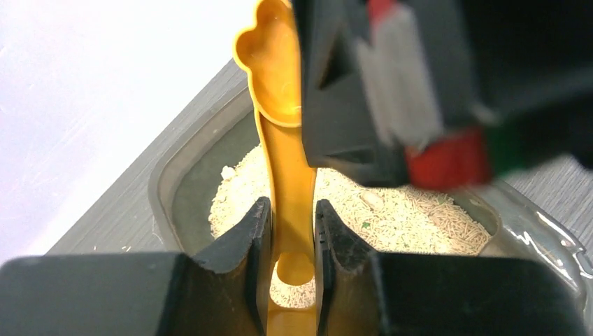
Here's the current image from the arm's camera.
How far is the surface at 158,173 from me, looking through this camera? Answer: Depth: 12.0 inches.
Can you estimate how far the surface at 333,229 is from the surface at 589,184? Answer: It comes to 11.0 inches.
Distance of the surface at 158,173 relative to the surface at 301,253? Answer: 8.8 inches
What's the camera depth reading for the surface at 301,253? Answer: 5.5 inches, roughly.
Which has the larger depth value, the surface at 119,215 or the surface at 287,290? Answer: The surface at 119,215 is farther.
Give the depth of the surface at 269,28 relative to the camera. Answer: Roughly 4.1 inches from the viewpoint.
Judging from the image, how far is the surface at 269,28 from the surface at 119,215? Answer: It comes to 18.8 inches.
